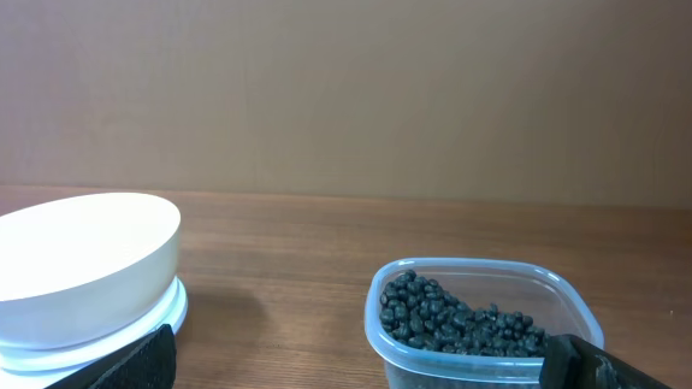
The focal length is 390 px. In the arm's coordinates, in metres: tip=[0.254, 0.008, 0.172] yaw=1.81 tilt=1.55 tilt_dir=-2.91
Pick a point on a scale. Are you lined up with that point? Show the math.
Scale: pixel (23, 370)
Where the gripper would land if it went straight down: below the image
Gap right in the image ≈ -0.243 m
Gap up in the image ≈ 0.129 m
Image right, in the arm's axes = (cos(yaw), sin(yaw)) = (cos(1.81), sin(1.81)) = (-0.237, 0.972)
Image up, in the arm's axes = (-sin(yaw), cos(yaw)) = (-0.972, -0.237)
Move = gap right × image right + gap up × image up = -0.243 × (-0.237, 0.972) + 0.129 × (-0.972, -0.237) = (-0.068, -0.267) m
New position = tip + move = (0.254, 0.008) + (-0.068, -0.267) = (0.186, -0.259) m
Distance to move = √((-0.068)² + (-0.267)²) = 0.276 m
Lined up (within 0.02 m)? 0.276 ≥ 0.02, so no
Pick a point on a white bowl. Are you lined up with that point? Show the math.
White bowl: pixel (82, 251)
Where the gripper would land if it went straight down: below the image
Gap right in the image ≈ -0.275 m
Gap up in the image ≈ 0.251 m
Image right, in the arm's axes = (cos(yaw), sin(yaw)) = (cos(1.81), sin(1.81)) = (-0.237, 0.972)
Image up, in the arm's axes = (-sin(yaw), cos(yaw)) = (-0.972, -0.237)
Move = gap right × image right + gap up × image up = -0.275 × (-0.237, 0.972) + 0.251 × (-0.972, -0.237) = (-0.179, -0.327) m
New position = tip + move = (0.254, 0.008) + (-0.179, -0.327) = (0.075, -0.319) m
Distance to move = √((-0.179)² + (-0.327)²) = 0.373 m
Lined up (within 0.02 m)? 0.373 ≥ 0.02, so no
